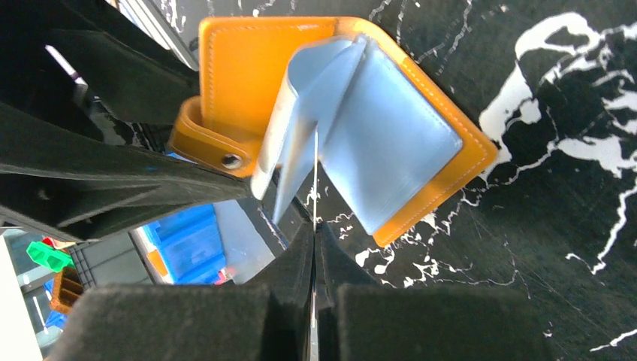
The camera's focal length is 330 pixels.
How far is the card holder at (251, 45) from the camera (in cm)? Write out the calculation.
Actual size ≈ 12.0 cm
Opposite edges: (200, 54), (471, 177)
Size in pixels = √((471 − 200)² + (177 − 54)²) = 298 px
Distance from the camera = focal length × actual size / size in pixels = 330 × 12.0 / 298 = 13.3 cm
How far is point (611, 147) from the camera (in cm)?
10.1
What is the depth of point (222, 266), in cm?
71.5
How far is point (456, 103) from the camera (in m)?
0.136
